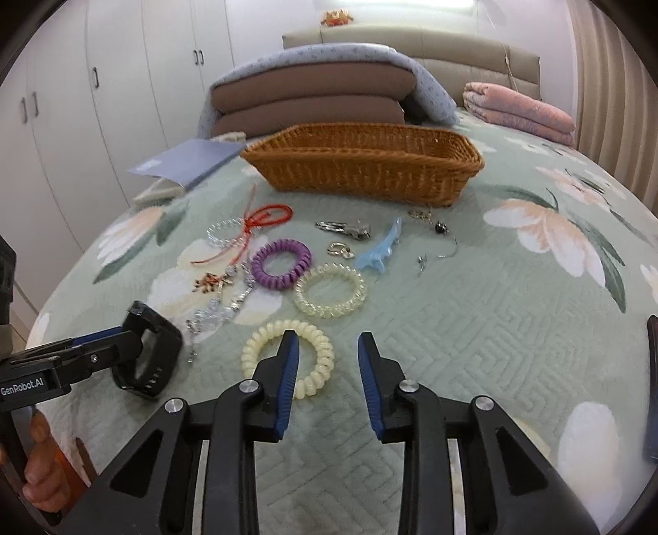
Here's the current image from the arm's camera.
Prompt: What's the depth to pixel column 250, row 369?
Response: Approx. 13.7 cm

Prompt: Which sits closer to the camera, pixel column 537, row 217 or pixel column 190, row 191, in this frame?
Response: Pixel column 537, row 217

Prompt: Quick check: how far is pixel column 250, row 369 from pixel column 190, row 191?
Response: Approx. 38.5 cm

Prompt: In this picture, how far from the camera is pixel column 338, row 127?
Response: Approx. 37.5 cm

Prompt: Report the depth difference of pixel column 313, row 129 with respect to pixel column 200, row 350.
Response: Approx. 23.5 cm

Prompt: Can you measure pixel column 200, row 350 to pixel column 414, row 376?
Response: Approx. 14.0 cm

Prompt: Looking at this photo, what's the depth of pixel column 414, row 376?
Response: Approx. 12.8 cm

Prompt: Judging from the image, how far is pixel column 537, row 217 from pixel column 313, row 129?
Response: Approx. 37.8 cm

